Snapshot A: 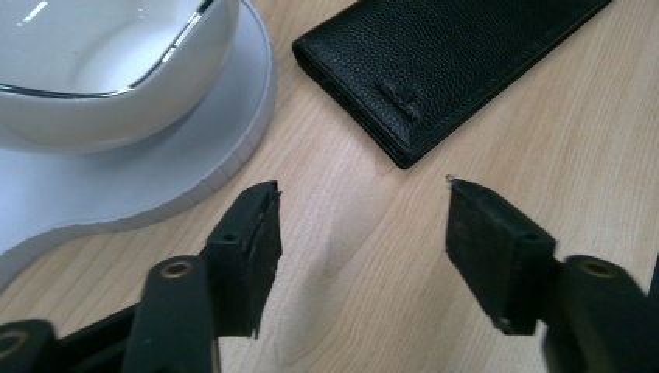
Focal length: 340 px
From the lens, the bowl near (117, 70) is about 180mm away.
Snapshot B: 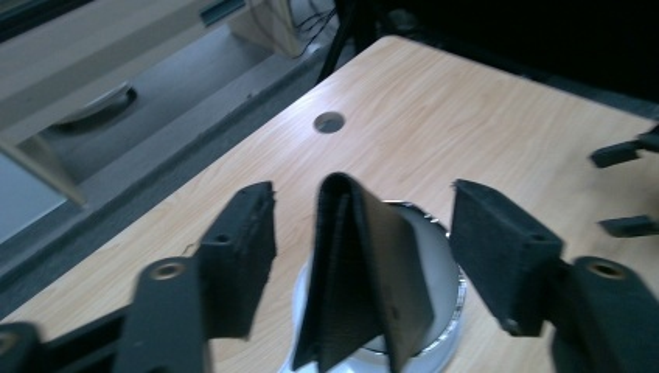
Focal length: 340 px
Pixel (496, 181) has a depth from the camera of 416mm.
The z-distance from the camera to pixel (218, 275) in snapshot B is 72mm.
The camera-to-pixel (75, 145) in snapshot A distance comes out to 123mm.
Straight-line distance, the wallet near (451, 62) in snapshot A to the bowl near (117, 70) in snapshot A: 179mm.
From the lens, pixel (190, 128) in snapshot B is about 1471mm away.
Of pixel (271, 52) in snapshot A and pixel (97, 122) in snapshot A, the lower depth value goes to pixel (97, 122) in snapshot A.
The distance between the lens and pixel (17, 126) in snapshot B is 1054mm.
